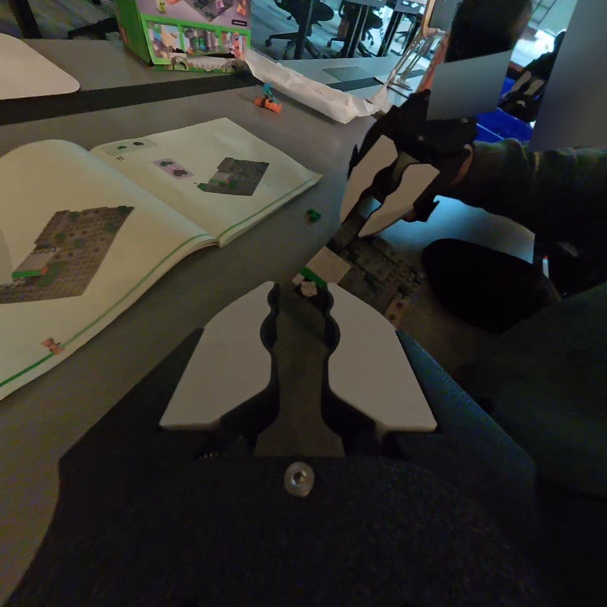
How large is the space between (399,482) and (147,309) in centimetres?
19.9

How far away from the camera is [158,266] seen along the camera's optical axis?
194 mm

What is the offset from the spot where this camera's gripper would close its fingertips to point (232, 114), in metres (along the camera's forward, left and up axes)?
(0.250, 0.109, 0.283)

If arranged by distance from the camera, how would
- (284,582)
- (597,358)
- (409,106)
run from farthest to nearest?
(409,106) → (597,358) → (284,582)

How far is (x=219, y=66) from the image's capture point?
45.8cm

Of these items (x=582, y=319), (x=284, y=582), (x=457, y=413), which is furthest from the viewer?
(x=582, y=319)

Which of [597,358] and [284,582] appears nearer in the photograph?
[284,582]

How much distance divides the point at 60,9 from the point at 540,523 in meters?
3.76

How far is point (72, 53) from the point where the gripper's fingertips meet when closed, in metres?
0.53

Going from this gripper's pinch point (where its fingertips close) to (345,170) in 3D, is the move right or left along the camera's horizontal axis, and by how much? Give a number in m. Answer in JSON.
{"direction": "right", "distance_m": 0.065}

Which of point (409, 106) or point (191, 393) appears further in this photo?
point (409, 106)

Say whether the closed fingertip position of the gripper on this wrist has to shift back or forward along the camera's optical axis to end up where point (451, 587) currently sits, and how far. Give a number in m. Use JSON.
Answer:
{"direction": "back", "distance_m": 0.106}

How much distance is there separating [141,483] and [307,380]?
0.490 feet

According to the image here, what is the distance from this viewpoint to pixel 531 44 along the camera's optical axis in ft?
10.24

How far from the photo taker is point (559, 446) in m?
0.14

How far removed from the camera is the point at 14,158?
0.21m

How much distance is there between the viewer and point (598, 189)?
0.940ft

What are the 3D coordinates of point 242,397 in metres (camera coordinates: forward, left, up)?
(0.069, 0.016, -0.025)

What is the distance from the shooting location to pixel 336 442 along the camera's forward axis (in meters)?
0.18

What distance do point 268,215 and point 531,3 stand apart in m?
0.24

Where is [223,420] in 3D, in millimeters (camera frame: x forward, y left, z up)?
(63, 20, -29)

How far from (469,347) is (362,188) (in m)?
0.19

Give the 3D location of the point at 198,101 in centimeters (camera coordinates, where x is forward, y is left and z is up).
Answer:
(38.8, 16.0, 30.9)

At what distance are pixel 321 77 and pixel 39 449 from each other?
0.95m

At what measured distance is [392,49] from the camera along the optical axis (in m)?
3.94

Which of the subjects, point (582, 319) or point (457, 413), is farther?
point (582, 319)

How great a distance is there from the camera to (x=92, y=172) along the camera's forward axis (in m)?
0.22
